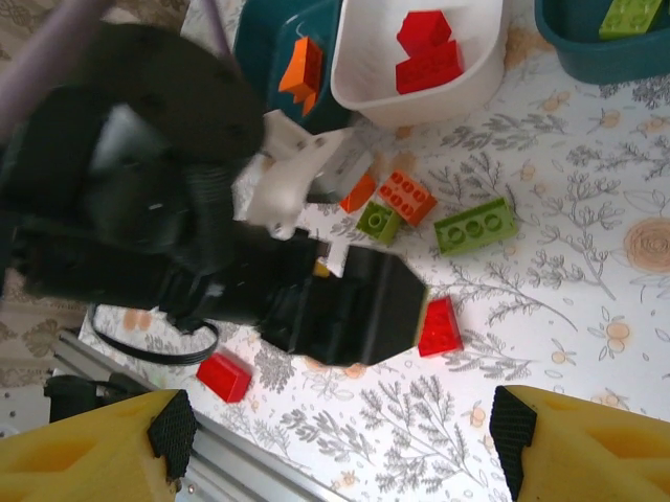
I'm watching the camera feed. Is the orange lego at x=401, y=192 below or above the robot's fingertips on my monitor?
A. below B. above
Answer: B
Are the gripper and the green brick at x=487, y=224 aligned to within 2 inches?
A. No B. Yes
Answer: A
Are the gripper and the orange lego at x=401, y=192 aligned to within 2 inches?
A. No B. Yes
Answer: A
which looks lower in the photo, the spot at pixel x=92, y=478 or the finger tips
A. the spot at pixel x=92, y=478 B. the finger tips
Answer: A
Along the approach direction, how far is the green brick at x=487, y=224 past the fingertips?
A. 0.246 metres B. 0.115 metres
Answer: A
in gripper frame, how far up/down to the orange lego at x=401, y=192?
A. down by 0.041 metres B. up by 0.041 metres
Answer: A
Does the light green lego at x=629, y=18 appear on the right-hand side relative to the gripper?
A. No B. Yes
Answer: B
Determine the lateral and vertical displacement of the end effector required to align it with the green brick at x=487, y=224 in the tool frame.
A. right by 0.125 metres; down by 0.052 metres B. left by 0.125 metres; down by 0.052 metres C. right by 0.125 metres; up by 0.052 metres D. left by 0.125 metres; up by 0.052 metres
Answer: A
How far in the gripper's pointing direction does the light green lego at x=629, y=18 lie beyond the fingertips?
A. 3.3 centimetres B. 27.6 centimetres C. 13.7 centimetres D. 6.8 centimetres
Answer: B
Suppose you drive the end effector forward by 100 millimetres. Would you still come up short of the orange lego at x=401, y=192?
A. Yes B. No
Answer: A
